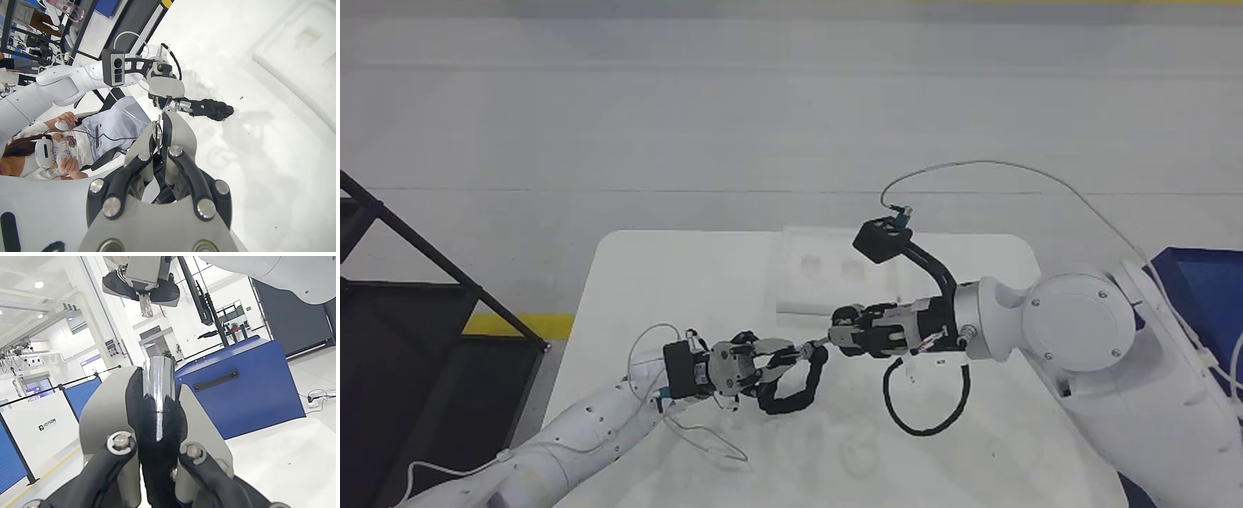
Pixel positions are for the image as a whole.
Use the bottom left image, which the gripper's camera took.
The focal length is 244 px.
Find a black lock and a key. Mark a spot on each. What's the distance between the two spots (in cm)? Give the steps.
Black lock: at (161, 468), depth: about 11.0 cm
Key: at (146, 306), depth: about 17.1 cm
Offset in the image plane: about 9.4 cm
Depth offset = 17.1 - 11.0 = 6.1 cm
Distance = sqrt(offset in the image plane^2 + depth offset^2) = sqrt(9.4^2 + 6.1^2) = 11.2 cm
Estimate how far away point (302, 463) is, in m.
0.45
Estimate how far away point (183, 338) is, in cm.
572.8
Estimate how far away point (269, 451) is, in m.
0.54
